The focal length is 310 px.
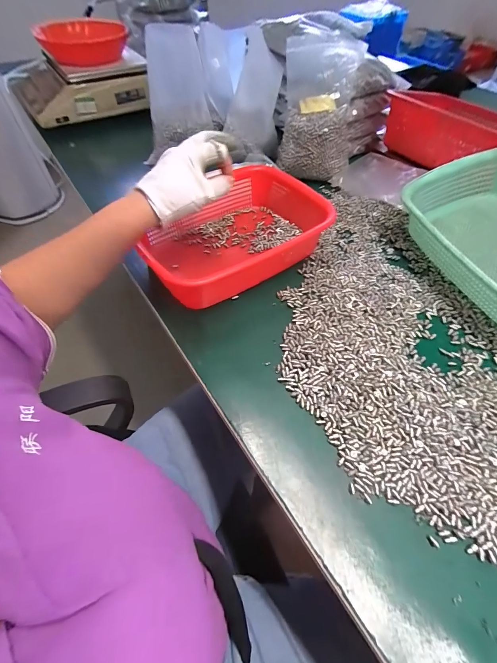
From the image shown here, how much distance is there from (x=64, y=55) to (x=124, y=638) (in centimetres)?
121.4

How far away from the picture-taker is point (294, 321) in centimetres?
42.3

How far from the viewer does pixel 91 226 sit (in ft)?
1.138

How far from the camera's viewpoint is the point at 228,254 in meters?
0.504

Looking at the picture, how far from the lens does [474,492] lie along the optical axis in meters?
0.293

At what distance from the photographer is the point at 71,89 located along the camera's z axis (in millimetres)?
792

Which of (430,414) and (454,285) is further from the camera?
(454,285)

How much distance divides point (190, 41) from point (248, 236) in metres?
0.450

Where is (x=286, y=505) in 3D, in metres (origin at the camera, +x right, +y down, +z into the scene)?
(0.037, 0.166, 0.294)

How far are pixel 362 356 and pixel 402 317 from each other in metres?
0.101

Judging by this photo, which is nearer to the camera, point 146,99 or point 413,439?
point 413,439

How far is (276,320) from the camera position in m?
0.470

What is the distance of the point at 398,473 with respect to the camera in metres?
0.305

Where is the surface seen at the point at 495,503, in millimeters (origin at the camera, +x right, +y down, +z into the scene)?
(232, 161, 288)

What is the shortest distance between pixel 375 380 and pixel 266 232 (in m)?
0.318

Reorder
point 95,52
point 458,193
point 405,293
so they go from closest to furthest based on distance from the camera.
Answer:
point 405,293
point 458,193
point 95,52

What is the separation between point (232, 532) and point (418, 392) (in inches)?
16.75

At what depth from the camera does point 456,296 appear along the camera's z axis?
44.2 cm

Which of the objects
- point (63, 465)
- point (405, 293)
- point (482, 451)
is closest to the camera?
point (63, 465)

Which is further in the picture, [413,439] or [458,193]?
[458,193]

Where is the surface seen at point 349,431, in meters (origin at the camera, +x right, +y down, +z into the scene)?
(0.108, 0.106, 0.327)

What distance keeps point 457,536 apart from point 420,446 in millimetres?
78

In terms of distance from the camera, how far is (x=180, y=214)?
35.5cm
